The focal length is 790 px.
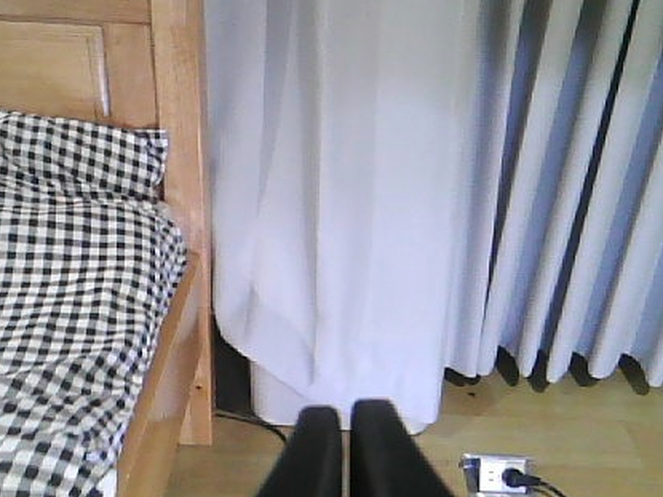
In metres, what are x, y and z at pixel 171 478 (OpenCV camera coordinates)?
(-0.273, 0.395, 1.360)

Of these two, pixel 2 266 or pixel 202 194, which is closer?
pixel 2 266

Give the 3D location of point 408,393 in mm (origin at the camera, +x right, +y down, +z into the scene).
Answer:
(136, 259, 1403)

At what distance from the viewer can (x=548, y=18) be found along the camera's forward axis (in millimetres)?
1246

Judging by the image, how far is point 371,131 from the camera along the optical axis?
1.231 meters

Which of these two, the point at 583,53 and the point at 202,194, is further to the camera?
the point at 583,53

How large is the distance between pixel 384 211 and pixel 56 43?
54.2 cm

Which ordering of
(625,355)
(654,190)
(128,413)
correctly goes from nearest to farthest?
(128,413), (654,190), (625,355)

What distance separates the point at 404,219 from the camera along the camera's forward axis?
1286mm

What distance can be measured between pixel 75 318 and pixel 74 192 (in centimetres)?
26.9

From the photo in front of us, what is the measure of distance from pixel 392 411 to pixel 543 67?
1.256 meters

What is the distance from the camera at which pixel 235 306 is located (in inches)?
51.37

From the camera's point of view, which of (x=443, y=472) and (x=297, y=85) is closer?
(x=297, y=85)

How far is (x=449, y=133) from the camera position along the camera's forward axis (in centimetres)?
123.1

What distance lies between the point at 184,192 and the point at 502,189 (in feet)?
1.884

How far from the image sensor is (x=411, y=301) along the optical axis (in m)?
1.337

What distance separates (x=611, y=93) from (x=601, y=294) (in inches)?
16.33

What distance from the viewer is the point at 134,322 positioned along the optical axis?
878 mm

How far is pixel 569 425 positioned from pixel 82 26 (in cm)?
111.9

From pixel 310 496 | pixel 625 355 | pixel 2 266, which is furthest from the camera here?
pixel 625 355

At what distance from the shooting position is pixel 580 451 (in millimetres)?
1476

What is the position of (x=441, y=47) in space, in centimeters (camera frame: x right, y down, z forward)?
(16.4, -29.8, 118.0)

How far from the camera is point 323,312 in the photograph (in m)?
1.296
